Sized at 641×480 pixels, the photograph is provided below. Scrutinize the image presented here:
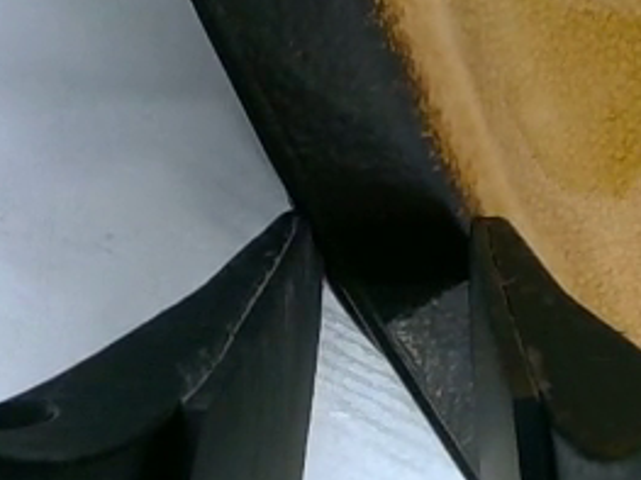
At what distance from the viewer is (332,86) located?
0.132 meters

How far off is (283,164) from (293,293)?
21 mm

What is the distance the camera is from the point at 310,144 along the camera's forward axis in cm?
13.4

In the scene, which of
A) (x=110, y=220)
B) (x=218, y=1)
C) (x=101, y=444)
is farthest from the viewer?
(x=110, y=220)

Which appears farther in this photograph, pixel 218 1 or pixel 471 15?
pixel 471 15

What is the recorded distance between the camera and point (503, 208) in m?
0.157

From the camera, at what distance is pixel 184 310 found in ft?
0.344

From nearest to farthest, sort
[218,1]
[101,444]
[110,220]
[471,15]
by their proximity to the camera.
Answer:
[101,444]
[218,1]
[471,15]
[110,220]

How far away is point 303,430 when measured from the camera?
0.139 metres

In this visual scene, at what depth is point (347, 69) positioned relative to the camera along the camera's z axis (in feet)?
0.432

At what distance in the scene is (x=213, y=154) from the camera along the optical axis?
168 millimetres

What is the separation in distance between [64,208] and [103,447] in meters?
0.111

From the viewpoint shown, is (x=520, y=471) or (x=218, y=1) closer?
(x=520, y=471)

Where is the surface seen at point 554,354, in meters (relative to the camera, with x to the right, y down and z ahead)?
(0.022, 0.011, 0.088)

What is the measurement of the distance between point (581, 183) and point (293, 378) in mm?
69

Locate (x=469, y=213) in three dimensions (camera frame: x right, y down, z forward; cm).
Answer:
(2.4, -0.4, 15.1)

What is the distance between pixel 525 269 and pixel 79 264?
86 mm

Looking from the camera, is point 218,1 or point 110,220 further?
point 110,220

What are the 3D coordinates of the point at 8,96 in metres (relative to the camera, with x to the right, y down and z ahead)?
(-0.048, -0.023, 0.153)

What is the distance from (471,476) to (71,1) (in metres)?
0.104

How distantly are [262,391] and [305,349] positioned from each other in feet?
0.123

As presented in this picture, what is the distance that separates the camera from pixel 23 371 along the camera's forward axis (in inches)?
6.99

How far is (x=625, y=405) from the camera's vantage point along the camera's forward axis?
75 mm
